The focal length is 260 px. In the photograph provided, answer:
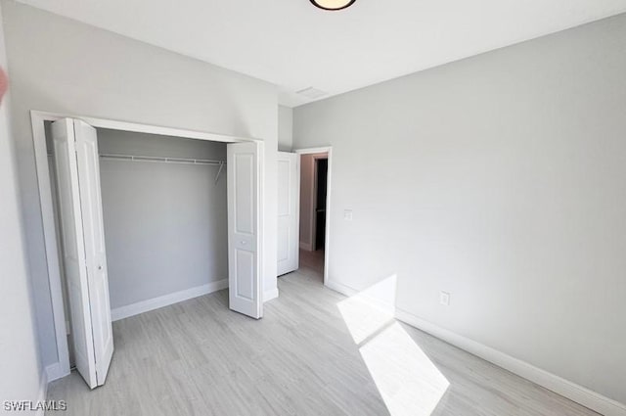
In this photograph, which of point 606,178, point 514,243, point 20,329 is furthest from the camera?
point 514,243

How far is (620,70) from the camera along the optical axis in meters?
1.75

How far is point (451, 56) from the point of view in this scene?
241 cm

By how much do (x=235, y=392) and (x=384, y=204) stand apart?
2.40 m

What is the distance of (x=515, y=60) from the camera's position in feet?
7.07

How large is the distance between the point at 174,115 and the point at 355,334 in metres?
2.94

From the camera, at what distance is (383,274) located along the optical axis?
3230mm

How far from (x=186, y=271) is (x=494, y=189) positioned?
365 cm

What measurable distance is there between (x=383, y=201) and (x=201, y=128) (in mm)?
2236

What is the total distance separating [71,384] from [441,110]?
4046mm

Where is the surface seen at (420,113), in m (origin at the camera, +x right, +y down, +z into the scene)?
(1.16, -1.03, 2.78)

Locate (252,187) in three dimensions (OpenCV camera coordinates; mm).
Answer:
(-664, -227, 2828)

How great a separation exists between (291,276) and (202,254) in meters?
1.49

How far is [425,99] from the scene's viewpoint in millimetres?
2725

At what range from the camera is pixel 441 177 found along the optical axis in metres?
2.66

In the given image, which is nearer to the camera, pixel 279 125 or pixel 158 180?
pixel 158 180

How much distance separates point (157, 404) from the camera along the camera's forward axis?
186cm

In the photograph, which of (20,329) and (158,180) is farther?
(158,180)

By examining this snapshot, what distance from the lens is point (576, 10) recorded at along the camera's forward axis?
5.66 ft

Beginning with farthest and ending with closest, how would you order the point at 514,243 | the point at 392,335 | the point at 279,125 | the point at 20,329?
1. the point at 279,125
2. the point at 392,335
3. the point at 514,243
4. the point at 20,329

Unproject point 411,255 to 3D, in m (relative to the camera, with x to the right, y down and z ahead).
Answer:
(1.13, 0.55, 2.94)

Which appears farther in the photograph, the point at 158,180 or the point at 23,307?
the point at 158,180

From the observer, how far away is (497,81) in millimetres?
2260
